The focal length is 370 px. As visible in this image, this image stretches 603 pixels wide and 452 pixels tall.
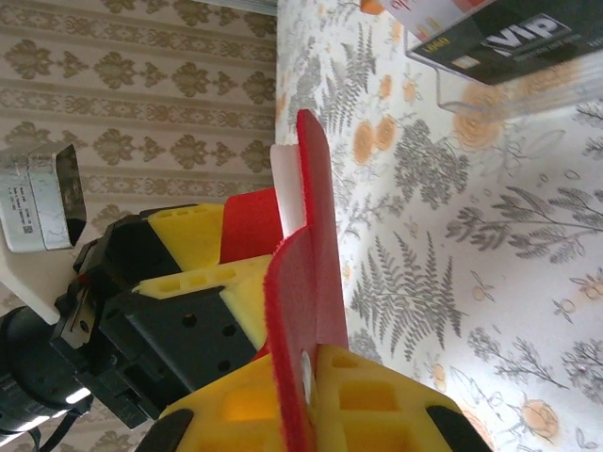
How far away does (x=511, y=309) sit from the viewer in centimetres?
18.9

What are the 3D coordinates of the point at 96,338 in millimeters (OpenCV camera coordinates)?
(-93, 50, 163)

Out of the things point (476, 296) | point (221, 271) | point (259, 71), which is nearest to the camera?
point (221, 271)

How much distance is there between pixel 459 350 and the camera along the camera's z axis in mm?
224

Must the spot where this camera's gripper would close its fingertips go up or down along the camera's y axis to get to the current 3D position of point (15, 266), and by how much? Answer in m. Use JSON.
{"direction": "up", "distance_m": 0.019}

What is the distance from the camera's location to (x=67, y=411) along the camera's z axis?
0.192 m

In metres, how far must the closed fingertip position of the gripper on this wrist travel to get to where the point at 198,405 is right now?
0.035

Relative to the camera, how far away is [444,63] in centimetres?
18.6

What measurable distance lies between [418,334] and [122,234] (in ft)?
0.692

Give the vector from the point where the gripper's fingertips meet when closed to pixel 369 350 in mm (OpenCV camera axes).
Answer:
(58, 78, 241)

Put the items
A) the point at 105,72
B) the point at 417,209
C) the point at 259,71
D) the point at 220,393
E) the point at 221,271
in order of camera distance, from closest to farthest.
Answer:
the point at 220,393 < the point at 221,271 < the point at 417,209 < the point at 105,72 < the point at 259,71

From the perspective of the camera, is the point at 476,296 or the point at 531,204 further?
the point at 476,296

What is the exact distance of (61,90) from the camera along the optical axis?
25.54 inches

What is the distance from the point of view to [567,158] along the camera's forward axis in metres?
0.161

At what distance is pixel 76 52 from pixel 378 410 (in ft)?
2.629

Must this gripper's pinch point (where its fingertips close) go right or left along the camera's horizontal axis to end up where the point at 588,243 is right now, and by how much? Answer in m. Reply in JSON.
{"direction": "right", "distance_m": 0.118}

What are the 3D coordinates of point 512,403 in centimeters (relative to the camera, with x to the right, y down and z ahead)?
(10.7, 9.2, 18.7)

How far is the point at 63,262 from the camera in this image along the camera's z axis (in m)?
0.184

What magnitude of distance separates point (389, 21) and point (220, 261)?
244 mm

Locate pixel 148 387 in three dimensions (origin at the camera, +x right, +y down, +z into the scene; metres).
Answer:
(-0.066, 0.069, 0.155)

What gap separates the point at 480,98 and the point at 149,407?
0.759ft

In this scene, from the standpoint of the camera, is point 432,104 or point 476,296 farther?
point 432,104

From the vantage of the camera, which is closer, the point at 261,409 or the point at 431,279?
the point at 261,409

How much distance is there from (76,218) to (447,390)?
234 mm

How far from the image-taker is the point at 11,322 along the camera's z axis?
181 millimetres

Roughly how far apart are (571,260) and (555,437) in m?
0.081

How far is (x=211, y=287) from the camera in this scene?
0.151 meters
